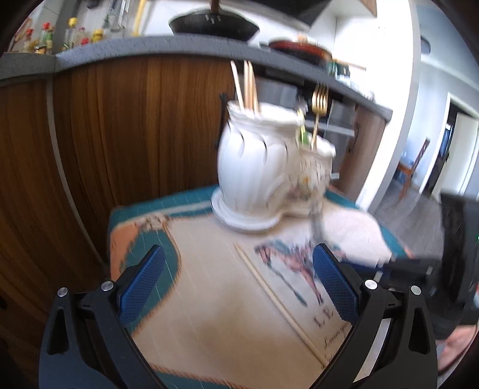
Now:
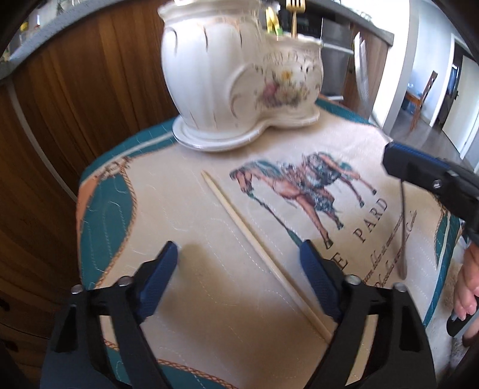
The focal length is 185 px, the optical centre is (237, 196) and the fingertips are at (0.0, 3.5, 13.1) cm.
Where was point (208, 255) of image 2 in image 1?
[240, 305]
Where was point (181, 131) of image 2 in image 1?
[218, 206]
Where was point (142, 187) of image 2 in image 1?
[185, 247]
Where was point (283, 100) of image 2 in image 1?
[299, 196]
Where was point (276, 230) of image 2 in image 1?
[287, 292]
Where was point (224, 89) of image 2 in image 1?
[266, 190]
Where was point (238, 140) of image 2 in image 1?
[263, 225]
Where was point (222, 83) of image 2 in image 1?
[266, 187]
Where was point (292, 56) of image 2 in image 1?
[312, 164]
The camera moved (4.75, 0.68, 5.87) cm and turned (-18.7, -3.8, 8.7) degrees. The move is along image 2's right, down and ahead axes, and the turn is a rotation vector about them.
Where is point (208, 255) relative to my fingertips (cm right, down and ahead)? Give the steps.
Same point in image 1: (240, 305)
Lens distortion: too large to triangulate
Depth ≈ 12.2 cm
Right of the camera ≈ -2.0 cm
Down from the camera ≈ 4.1 cm
Offset = (right, down, depth) - fingertips = (-2.0, 4.1, 12.2) - (0.0, 3.5, 13.1) = (-2.0, 0.6, -0.9) cm
Between the fingers? yes
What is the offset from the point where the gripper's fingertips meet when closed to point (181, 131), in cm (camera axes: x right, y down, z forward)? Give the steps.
Same point in image 1: (218, 206)
Lens distortion: too large to triangulate
Depth ≈ 17.7 cm
Right of the camera ≈ -5.7 cm
Down from the camera ≈ -6.8 cm
Offset = (right, down, depth) - fingertips = (-5.7, -6.8, 17.7) - (0.0, 3.5, 13.1) = (-5.7, -10.3, 4.6) cm
Between the fingers? no
